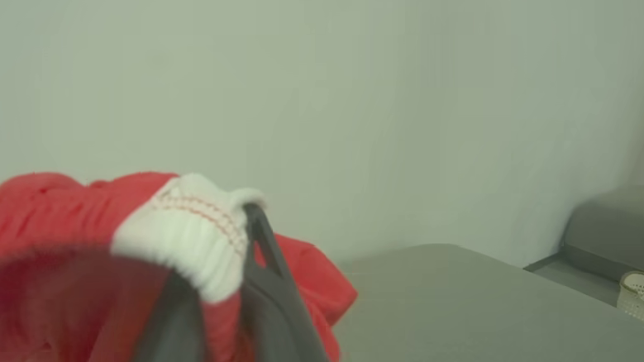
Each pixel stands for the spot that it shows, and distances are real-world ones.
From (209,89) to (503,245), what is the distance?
0.83 meters

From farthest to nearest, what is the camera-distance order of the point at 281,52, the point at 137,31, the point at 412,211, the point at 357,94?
the point at 412,211, the point at 357,94, the point at 281,52, the point at 137,31

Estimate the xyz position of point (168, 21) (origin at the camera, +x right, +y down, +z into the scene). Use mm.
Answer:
(-176, -185, 453)

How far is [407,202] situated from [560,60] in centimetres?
46.1

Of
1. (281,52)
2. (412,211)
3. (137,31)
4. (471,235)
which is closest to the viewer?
(137,31)

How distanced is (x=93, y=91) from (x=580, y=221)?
1.38 meters

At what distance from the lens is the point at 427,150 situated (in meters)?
0.77

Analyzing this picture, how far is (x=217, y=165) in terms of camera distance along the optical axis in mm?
535

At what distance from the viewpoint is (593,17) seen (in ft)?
3.27

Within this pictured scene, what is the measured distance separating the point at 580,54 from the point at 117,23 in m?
0.98

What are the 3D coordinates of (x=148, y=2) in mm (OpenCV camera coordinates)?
(-192, -200, 435)

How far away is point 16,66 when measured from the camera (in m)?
0.37

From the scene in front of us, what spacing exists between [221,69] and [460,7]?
1.402ft

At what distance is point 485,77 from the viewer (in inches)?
31.85

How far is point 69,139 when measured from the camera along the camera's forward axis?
0.42m

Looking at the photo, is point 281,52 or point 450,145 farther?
point 450,145

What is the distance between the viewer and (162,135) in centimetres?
48.5

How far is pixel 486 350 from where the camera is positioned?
19.63 inches

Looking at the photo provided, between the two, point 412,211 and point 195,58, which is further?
point 412,211

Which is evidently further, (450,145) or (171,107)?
(450,145)

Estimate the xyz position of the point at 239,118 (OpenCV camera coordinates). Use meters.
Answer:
(-0.111, -0.085, 0.541)

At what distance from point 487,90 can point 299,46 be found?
1.375 feet

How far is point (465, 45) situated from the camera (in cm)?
75.2
